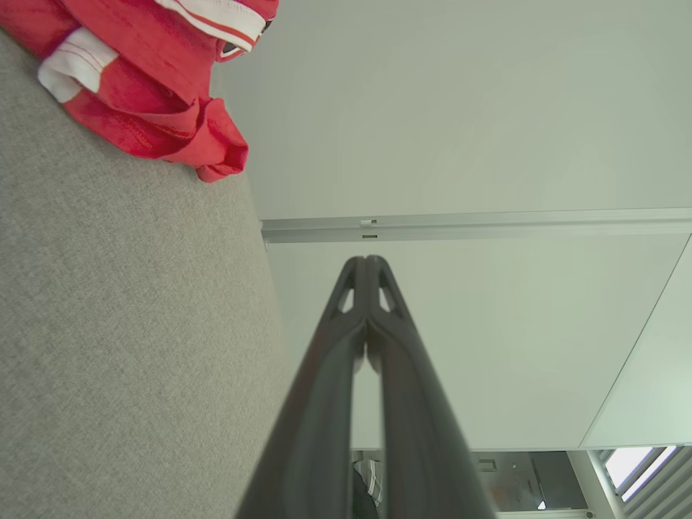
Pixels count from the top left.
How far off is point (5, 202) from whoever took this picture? around 12.9 cm
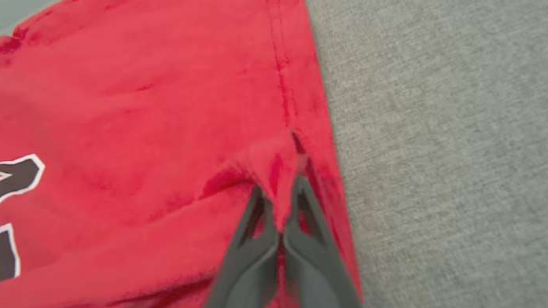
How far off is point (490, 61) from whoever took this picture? around 13.2 cm
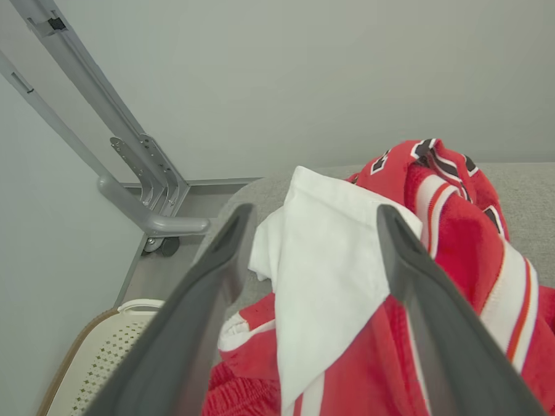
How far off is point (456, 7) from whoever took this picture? around 34.4 cm
